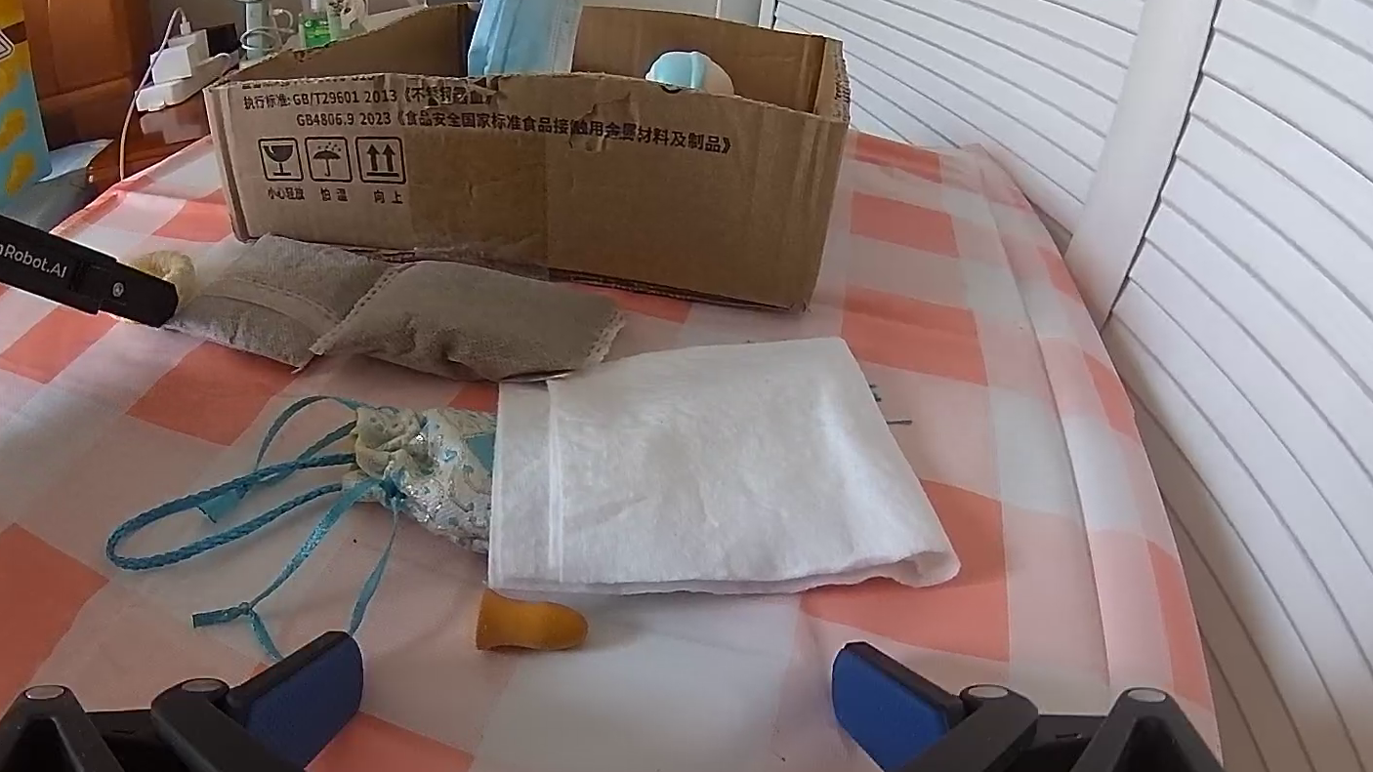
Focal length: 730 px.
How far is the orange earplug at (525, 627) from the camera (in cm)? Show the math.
Actual size ≈ 2.3 cm
Opposite edges: (477, 618), (584, 639)
Size in pixels = √((584 − 477)² + (639 − 618)²) = 109 px
Depth = focal length × actual size ÷ size in pixels = 730 × 2.3 ÷ 109 = 15.4 cm
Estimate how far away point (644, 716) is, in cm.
14.2
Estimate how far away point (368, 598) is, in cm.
16.1
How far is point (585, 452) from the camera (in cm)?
17.3
